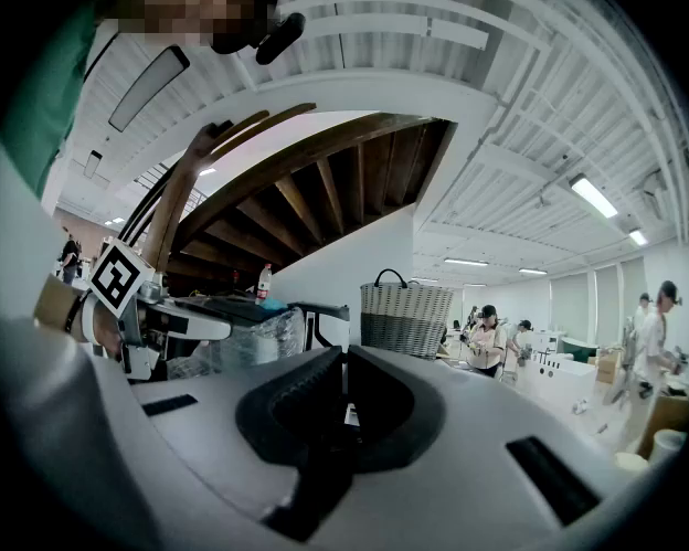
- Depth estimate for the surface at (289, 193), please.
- 105.1 centimetres
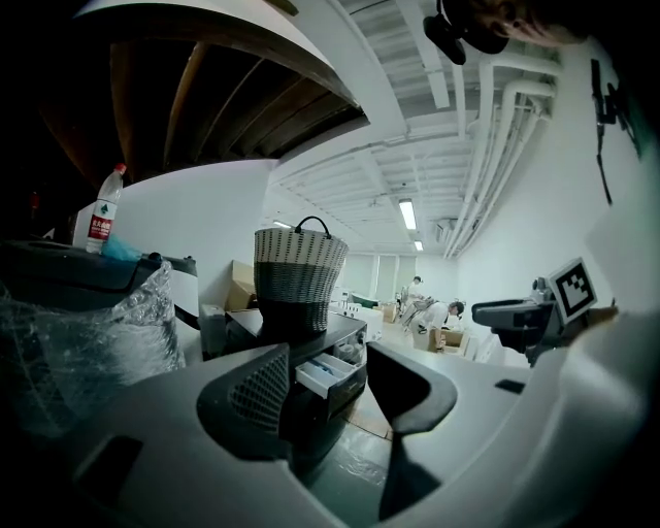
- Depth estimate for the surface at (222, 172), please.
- 125.8 centimetres
